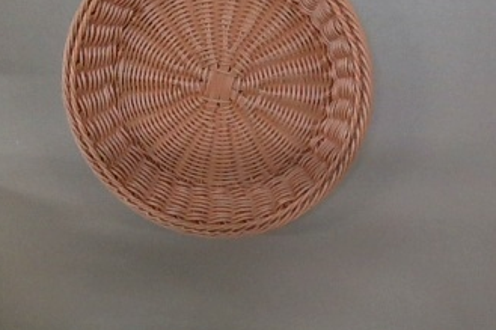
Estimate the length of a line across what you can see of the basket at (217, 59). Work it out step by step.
Actual size ≈ 28.7 cm
Edges: (64, 80), (370, 80)
Size in pixels = 370 - 64 = 306 px
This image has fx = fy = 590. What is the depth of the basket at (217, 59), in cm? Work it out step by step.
Distance from the camera = focal length × actual size / size in pixels = 590 × 28.7 / 306 = 55.3 cm
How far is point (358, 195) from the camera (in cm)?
62.8
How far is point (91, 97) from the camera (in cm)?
57.3
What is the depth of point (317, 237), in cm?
64.0
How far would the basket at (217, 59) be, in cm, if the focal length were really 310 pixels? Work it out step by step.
Distance from the camera = focal length × actual size / size in pixels = 310 × 28.7 / 306 = 29.1 cm
